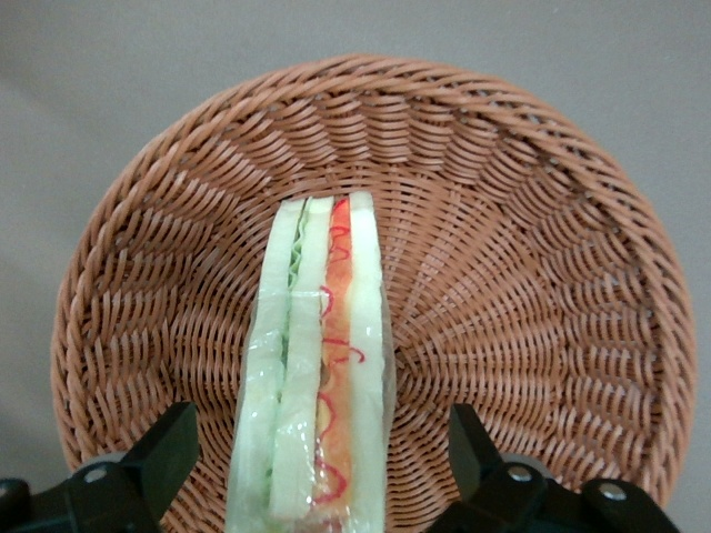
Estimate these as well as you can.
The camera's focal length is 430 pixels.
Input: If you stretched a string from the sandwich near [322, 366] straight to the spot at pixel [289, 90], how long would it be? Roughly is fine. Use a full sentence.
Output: The sandwich near [322, 366] and the spot at pixel [289, 90] are 114mm apart.
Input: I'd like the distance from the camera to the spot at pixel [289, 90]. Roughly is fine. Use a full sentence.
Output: Along the camera's viewing axis, the spot at pixel [289, 90] is 179mm out.
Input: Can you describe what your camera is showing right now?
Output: A plastic-wrapped sandwich with white bread, green and orange fillings and red sauce lies in a round brown wicker basket on a grey surface, with two black gripper fingers at the bottom of the view.
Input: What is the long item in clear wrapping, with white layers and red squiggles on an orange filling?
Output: A wrapped sandwich
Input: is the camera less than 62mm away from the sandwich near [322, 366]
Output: no
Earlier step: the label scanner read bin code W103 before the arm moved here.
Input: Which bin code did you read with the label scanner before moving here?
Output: The bin code was W103.
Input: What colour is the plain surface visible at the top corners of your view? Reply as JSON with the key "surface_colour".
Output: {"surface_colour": "grey"}
